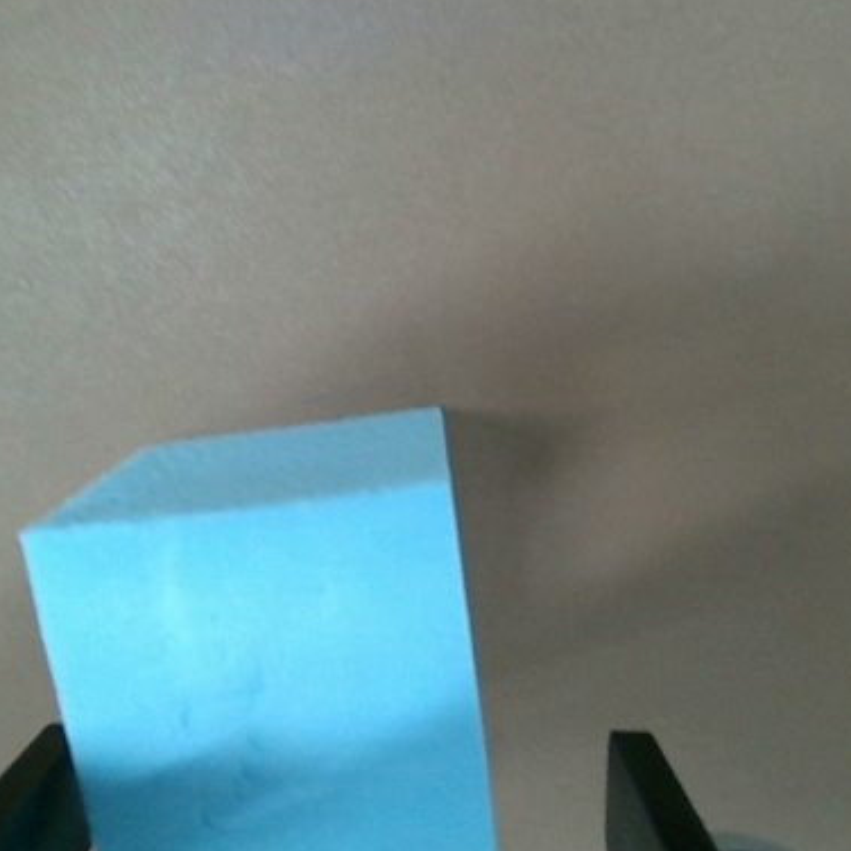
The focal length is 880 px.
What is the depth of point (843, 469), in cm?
17.8
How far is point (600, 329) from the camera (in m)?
0.174
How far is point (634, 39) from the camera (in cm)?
16.5
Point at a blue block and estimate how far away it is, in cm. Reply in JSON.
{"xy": [252, 594], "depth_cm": 11.4}
